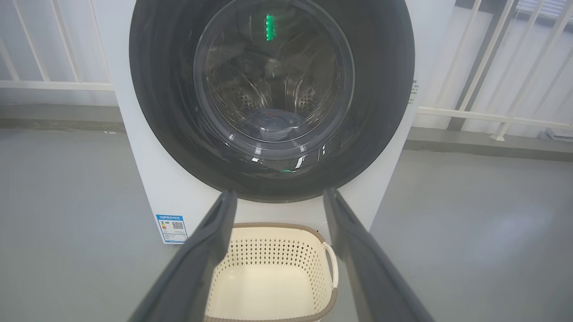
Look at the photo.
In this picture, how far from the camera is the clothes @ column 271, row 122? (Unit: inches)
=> 18.1
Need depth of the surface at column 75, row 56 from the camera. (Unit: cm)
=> 98.7
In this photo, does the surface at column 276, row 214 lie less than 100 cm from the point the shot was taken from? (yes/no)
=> Yes
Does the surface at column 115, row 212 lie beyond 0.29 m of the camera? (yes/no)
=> Yes
